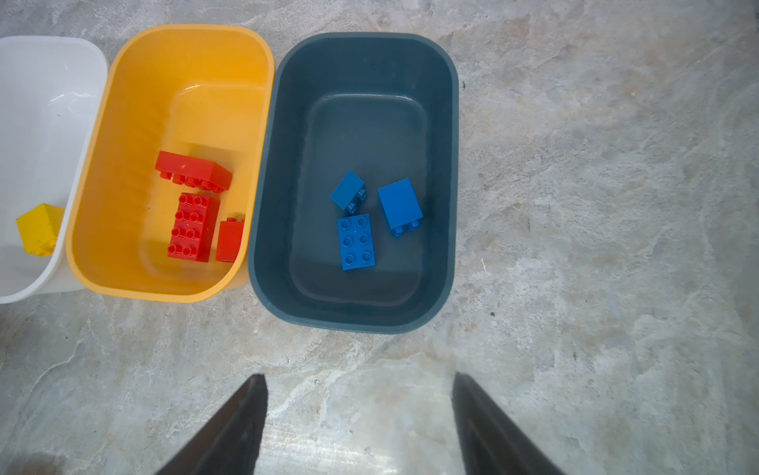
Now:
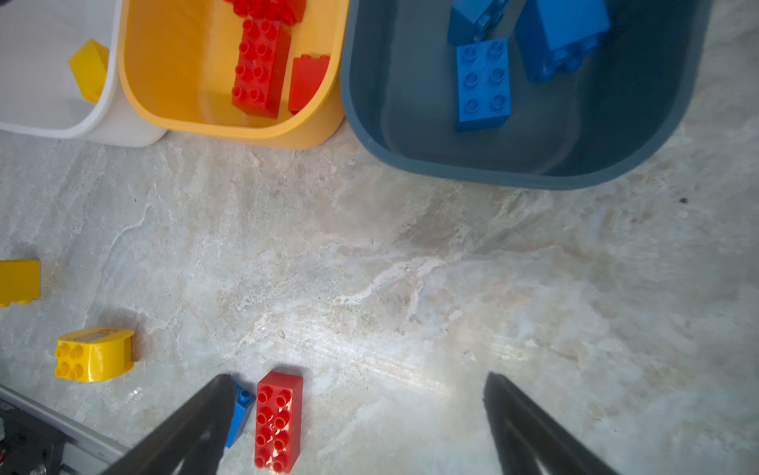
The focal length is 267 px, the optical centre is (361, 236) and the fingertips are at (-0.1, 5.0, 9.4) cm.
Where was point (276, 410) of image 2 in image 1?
out of view
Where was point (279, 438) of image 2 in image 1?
out of view
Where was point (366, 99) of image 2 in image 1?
[273, 264]
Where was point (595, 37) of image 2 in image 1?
[417, 220]
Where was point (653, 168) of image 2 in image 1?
[472, 293]
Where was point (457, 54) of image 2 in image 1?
[338, 224]
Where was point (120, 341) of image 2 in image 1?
out of view
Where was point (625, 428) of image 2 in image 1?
out of view
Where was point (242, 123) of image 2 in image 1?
[179, 268]
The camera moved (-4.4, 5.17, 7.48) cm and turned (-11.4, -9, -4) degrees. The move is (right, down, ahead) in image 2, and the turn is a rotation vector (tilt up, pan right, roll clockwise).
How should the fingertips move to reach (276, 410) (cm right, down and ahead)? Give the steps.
Same point in image 1: out of view, so can't triangulate
Depth by eye ≈ 21.2 cm
Right of the camera ≈ -6.8 cm
Down from the camera ≈ 12.9 cm
Offset = (right, down, depth) − fingertips = (-6.8, 12.9, 21.2) − (-0.1, 5.0, 9.4) = (-6.7, 7.9, 11.8) cm
Would closing now pinch that exact spot? no
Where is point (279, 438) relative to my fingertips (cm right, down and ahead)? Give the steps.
Same point in image 1: out of view, so can't triangulate
Depth by eye ≈ 20.8 cm
Right of the camera ≈ -6.4 cm
Down from the camera ≈ 14.8 cm
Offset = (right, down, depth) − fingertips = (-6.4, 14.8, 20.8) − (-0.1, 5.0, 9.4) = (-6.3, 9.8, 11.4) cm
Would closing now pinch that exact spot? no
